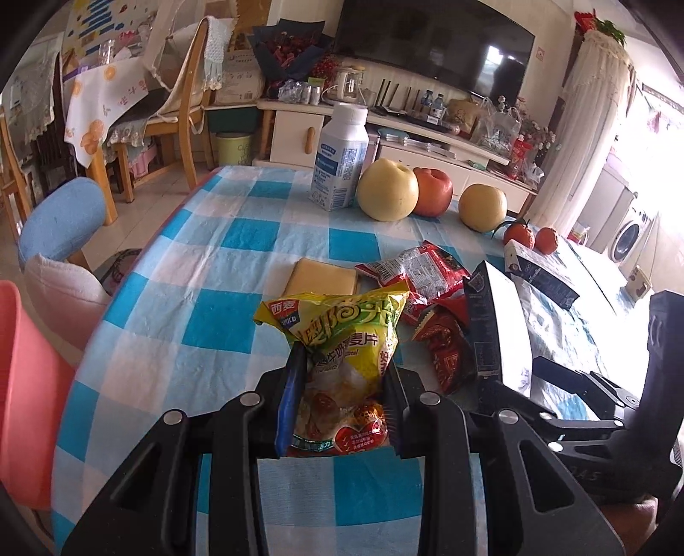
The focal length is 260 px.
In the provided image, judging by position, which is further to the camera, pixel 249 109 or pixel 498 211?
pixel 249 109

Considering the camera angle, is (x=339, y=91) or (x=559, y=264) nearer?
(x=559, y=264)

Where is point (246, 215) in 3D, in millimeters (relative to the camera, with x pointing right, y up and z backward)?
(-115, 80, -291)

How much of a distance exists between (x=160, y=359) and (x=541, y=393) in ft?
1.074

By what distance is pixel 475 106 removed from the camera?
1.204 metres

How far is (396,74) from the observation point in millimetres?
1170

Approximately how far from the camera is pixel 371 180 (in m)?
0.298

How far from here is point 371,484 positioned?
123 mm

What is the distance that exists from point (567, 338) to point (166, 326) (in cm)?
40.0

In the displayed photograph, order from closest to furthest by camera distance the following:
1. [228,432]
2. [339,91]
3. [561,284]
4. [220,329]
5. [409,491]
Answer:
[228,432], [409,491], [220,329], [561,284], [339,91]

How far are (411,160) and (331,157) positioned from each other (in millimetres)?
1174

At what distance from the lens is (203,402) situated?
138 millimetres

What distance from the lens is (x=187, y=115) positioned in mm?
834

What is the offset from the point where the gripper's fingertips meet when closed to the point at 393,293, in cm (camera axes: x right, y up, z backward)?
(2.4, 3.0, 0.7)

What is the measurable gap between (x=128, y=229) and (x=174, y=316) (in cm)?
115.8

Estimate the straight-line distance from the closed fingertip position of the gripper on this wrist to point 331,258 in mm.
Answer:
145

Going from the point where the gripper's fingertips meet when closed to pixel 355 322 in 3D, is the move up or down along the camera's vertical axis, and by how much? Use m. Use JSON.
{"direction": "up", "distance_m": 0.018}

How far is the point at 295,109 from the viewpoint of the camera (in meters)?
1.043

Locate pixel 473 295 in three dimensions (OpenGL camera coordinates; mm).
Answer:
(103, -10, -193)

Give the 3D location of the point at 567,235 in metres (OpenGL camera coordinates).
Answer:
(1.674, 0.356, -1.418)

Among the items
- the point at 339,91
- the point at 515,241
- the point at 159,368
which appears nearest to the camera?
the point at 159,368

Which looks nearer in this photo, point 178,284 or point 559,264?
point 178,284

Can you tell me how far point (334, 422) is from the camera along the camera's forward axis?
0.093 meters

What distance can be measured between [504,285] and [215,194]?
0.353m

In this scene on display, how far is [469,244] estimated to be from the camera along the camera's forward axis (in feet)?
1.134

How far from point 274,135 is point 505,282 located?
1.303 metres

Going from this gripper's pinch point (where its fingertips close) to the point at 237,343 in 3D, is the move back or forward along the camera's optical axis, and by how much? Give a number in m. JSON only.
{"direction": "forward", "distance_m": 0.045}
